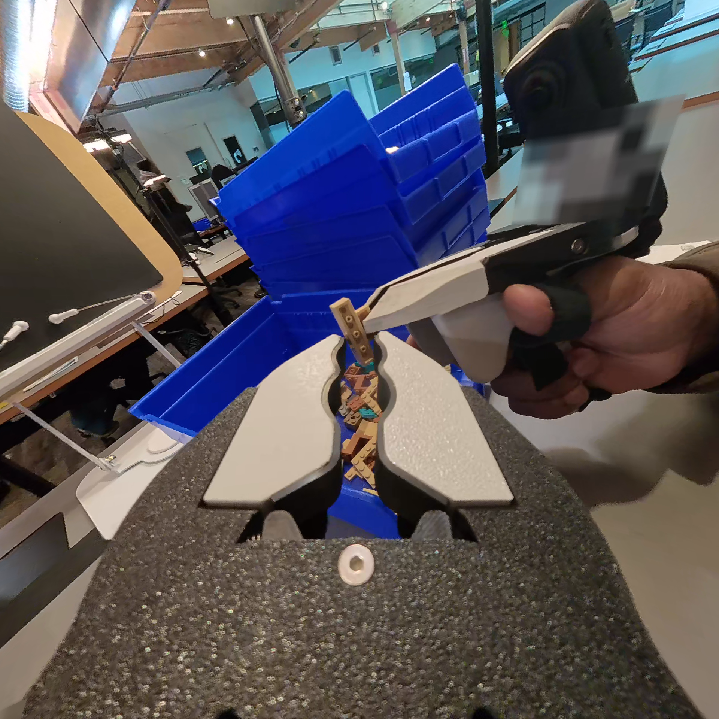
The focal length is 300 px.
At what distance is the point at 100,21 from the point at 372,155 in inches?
185.08

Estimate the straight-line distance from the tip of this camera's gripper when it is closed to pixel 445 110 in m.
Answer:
0.385

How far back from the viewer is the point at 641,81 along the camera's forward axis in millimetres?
1629

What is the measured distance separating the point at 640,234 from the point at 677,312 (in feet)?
0.155

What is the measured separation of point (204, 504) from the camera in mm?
63

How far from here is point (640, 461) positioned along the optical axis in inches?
8.31

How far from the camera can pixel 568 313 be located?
12.5 cm

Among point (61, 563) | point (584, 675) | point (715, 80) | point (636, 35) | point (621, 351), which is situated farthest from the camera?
point (636, 35)

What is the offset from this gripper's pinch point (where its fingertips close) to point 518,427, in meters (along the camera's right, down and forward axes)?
(0.138, 0.068, 0.116)

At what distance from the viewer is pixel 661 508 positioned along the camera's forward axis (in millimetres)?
188

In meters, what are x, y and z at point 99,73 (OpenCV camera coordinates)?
(-2.932, -3.223, 3.401)

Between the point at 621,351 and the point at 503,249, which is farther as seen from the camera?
the point at 621,351

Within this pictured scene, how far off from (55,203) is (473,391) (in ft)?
1.622

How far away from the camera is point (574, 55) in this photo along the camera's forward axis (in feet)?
0.443

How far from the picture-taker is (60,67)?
12.084 ft

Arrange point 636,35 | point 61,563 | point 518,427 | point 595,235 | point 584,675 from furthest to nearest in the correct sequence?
point 636,35 → point 61,563 → point 518,427 → point 595,235 → point 584,675

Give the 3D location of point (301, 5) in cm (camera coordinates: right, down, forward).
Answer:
(-92.6, -562.4, 479.6)

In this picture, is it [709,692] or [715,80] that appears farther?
[715,80]

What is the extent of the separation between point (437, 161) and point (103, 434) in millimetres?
2476

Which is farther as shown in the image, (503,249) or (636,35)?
(636,35)

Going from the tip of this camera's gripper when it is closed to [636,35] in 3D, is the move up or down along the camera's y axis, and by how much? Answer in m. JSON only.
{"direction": "up", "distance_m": 4.414}

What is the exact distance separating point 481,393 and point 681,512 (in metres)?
0.133

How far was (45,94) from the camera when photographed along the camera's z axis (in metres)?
4.127

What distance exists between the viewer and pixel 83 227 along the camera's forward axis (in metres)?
0.359

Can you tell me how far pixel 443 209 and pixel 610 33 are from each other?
20.4cm

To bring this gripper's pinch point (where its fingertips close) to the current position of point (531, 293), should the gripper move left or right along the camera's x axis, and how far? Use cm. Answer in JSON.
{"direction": "right", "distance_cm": 7.1}

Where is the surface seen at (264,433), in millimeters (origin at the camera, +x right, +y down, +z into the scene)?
(-25, 19, 79)
